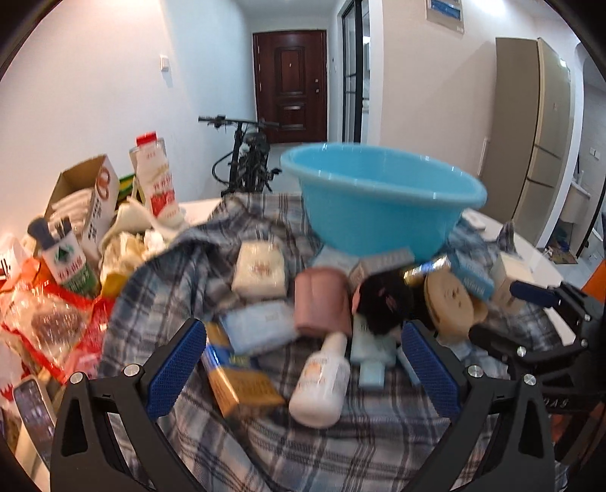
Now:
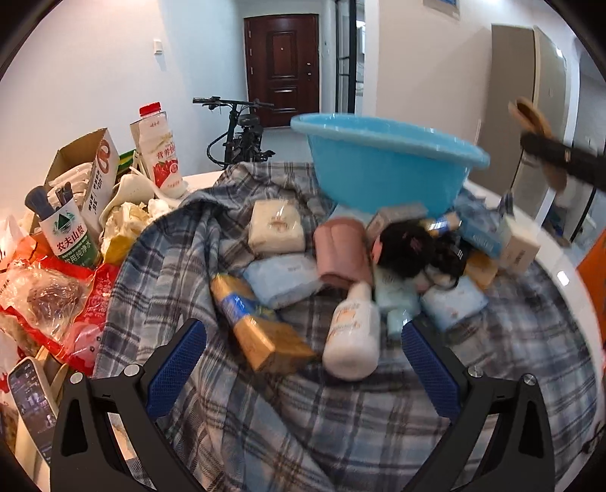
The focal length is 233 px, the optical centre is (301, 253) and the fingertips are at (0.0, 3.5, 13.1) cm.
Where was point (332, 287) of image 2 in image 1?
[308, 336]
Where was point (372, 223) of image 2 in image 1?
[354, 271]
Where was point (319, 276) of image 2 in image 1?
[295, 327]
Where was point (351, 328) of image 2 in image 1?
[317, 383]
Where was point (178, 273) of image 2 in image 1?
[166, 312]
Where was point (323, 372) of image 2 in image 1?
[291, 417]
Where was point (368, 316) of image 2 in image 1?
[334, 372]
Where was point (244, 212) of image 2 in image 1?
[234, 250]
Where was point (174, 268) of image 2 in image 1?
[164, 307]
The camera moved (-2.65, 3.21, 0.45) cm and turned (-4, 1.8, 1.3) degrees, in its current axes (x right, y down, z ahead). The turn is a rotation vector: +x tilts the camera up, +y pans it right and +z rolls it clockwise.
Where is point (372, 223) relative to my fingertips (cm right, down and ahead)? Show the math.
In image 1: (354, 271)
Lens distortion: small
Without the rotation = (354, 271) rotated by (4, -1.8, -1.3) degrees = (346, 254)
Disparity in y = 254 - 223 = 31 px
Pixels from centre = 254 - 253 = 1 px
Depth = (focal length * move down - pixels from centre * move ahead) / disparity = (233 * 3.21 - 1 * 0.45) / 31 = (747.93 - 0.45) / 31 = 747.48 / 31 = 24.1 cm
Right of the camera ~ 7.6 cm
Down from the camera ~ -3.3 cm
From the fingertips = (right, down, depth) - fingertips = (7.6, -3.3, 24.1) - (0.0, 3.5, 13.1) = (7.6, -6.8, 11.0) cm
Would closing now pinch that exact spot? no
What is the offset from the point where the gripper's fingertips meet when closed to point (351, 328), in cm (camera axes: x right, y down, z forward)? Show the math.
In image 1: (317, 383)
Lens distortion: large, but it mostly cancels out here
Without the rotation = (317, 383) rotated by (4, -1.8, -1.3) degrees = (312, 362)
Disparity in x = 312 - 351 = -39 px
Pixels from centre = 312 - 301 = 11 px
Depth = (focal length * move right - pixels from centre * move ahead) / disparity = (233 * (-2.65) - 11 * 0.45) / (-39) = (-617.45 - 4.95) / (-39) = -622.4 / (-39) = 16.0 cm
Right of the camera ~ 3.6 cm
Down from the camera ~ 5.3 cm
From the fingertips = (right, down, depth) - fingertips = (3.6, 5.3, 16.0) - (0.0, 3.5, 13.1) = (3.6, 1.8, 2.9) cm
Would closing now pinch that exact spot? no
